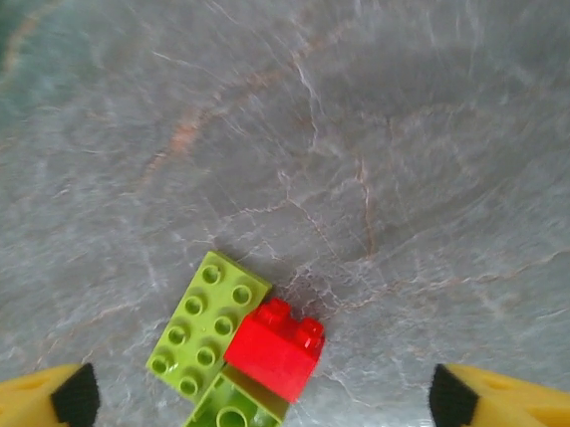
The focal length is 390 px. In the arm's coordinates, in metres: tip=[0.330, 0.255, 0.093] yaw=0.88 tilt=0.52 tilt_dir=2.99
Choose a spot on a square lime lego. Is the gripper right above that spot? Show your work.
Square lime lego: at (233, 423)
Going straight down, the gripper lands at: (306, 325)
Error right in the image ≈ -0.030 m
Error up in the image ≈ -0.043 m
Image right, in the arm's axes = (cos(yaw), sin(yaw)) = (cos(0.88), sin(0.88)) = (0.637, 0.771)
Image up, in the arm's axes = (-sin(yaw), cos(yaw)) = (-0.771, 0.637)
Move = error right × image right + error up × image up = -0.030 × (0.637, 0.771) + (-0.043) × (-0.771, 0.637) = (0.014, -0.051) m
Goal = tip + move = (0.330, 0.255) + (0.014, -0.051) = (0.344, 0.204) m
Length of the move = √(0.014² + (-0.051)²) = 0.053 m
Lined up (within 0.02 m)? 0.053 ≥ 0.02, so no
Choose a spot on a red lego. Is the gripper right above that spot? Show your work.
Red lego: at (275, 348)
Going straight down, the gripper lands at: (306, 325)
Error right in the image ≈ -0.010 m
Error up in the image ≈ -0.007 m
Image right, in the arm's axes = (cos(yaw), sin(yaw)) = (cos(0.88), sin(0.88)) = (0.637, 0.771)
Image up, in the arm's axes = (-sin(yaw), cos(yaw)) = (-0.771, 0.637)
Move = error right × image right + error up × image up = -0.010 × (0.637, 0.771) + (-0.007) × (-0.771, 0.637) = (-0.001, -0.012) m
Goal = tip + move = (0.330, 0.255) + (-0.001, -0.012) = (0.329, 0.243) m
Length of the move = √((-0.001)² + (-0.012)²) = 0.012 m
Lined up (within 0.02 m)? 0.012 < 0.02, so yes
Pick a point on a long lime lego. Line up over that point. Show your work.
Long lime lego: at (206, 323)
Going straight down, the gripper lands at: (306, 325)
Error right in the image ≈ -0.047 m
Error up in the image ≈ -0.005 m
Image right, in the arm's axes = (cos(yaw), sin(yaw)) = (cos(0.88), sin(0.88)) = (0.637, 0.771)
Image up, in the arm's axes = (-sin(yaw), cos(yaw)) = (-0.771, 0.637)
Move = error right × image right + error up × image up = -0.047 × (0.637, 0.771) + (-0.005) × (-0.771, 0.637) = (-0.026, -0.039) m
Goal = tip + move = (0.330, 0.255) + (-0.026, -0.039) = (0.304, 0.216) m
Length of the move = √((-0.026)² + (-0.039)²) = 0.047 m
Lined up before the move (within 0.02 m)? 0.047 ≥ 0.02, so no
